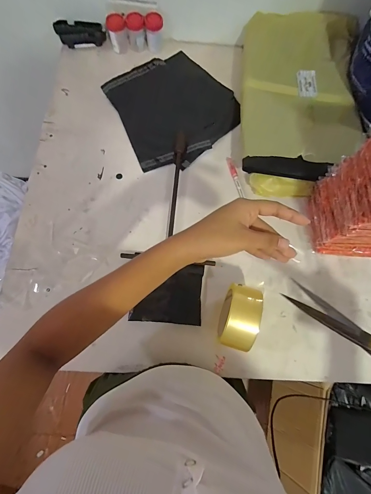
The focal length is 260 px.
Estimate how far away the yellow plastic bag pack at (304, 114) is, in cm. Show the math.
Opposite edges: (310, 12), (311, 161)
Physical size: about 32.3 cm
Size in the image = sqrt((311 - 310)^2 + (161 - 12)^2) = 149 px
Depth = focal length * physical size / size in the image = 260 * 32.3 / 149 = 56.4 cm
